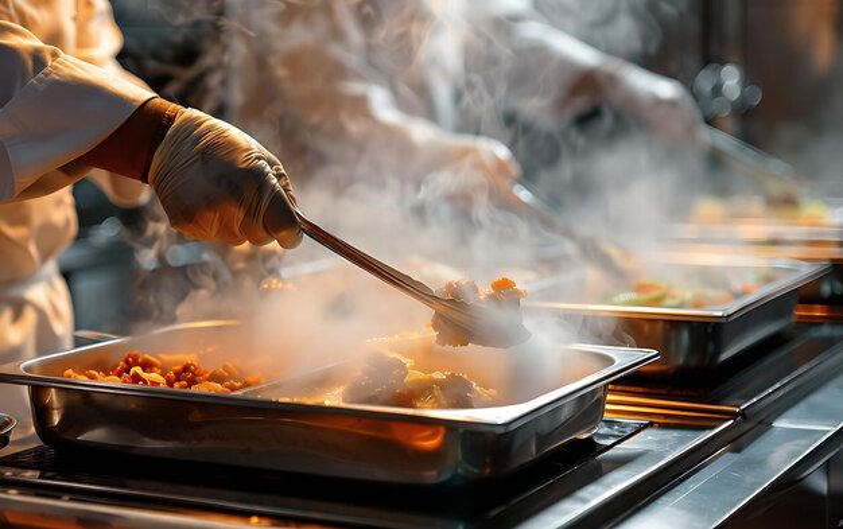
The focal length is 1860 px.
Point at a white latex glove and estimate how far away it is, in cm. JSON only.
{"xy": [222, 185], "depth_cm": 159.0}
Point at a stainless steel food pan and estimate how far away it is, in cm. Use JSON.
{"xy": [691, 323], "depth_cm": 196.2}
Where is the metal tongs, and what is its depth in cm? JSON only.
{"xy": [449, 310], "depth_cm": 165.5}
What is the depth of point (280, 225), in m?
1.590
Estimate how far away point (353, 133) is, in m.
2.736
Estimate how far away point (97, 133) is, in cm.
162.2
